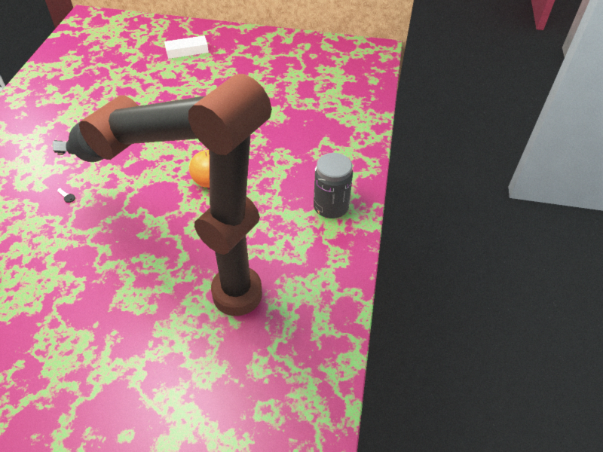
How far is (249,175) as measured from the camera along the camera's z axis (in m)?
1.139

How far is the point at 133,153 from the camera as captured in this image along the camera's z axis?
3.860ft

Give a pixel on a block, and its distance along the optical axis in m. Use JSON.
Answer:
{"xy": [186, 47], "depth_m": 1.392}

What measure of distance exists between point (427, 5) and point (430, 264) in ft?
6.206

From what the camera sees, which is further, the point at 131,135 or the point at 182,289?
the point at 182,289

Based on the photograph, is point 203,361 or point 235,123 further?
point 203,361

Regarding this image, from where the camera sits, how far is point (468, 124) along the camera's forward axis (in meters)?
2.546

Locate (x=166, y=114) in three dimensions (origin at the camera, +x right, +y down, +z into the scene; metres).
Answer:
(-0.164, -0.135, 0.665)

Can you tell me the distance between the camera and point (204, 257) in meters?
1.003

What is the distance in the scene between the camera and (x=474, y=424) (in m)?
1.654

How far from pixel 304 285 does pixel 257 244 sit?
0.126m

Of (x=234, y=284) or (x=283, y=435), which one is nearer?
(x=283, y=435)

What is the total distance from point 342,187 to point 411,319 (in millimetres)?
1012

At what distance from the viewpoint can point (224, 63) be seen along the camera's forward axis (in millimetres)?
1392

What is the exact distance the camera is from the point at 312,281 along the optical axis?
0.973 metres

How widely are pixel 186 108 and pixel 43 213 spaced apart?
1.874 ft

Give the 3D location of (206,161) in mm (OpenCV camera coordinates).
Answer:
(-183, -125, 1066)

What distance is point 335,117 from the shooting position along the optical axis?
1.263m
